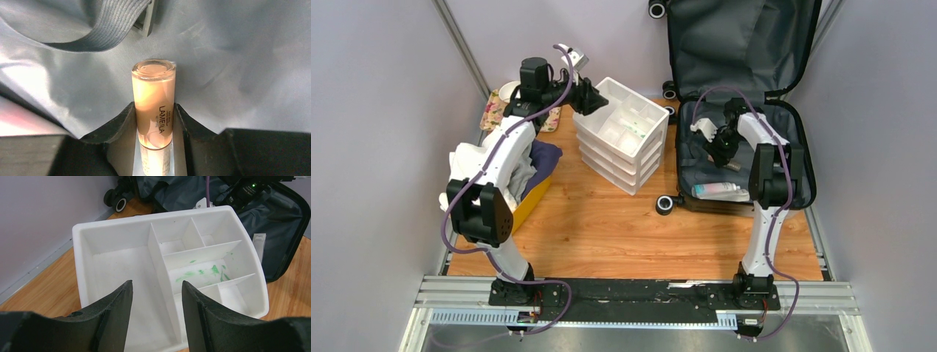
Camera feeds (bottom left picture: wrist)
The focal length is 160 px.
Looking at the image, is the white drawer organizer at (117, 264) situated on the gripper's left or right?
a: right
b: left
b: left
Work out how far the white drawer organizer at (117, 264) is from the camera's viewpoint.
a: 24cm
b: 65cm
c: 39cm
a: 24cm
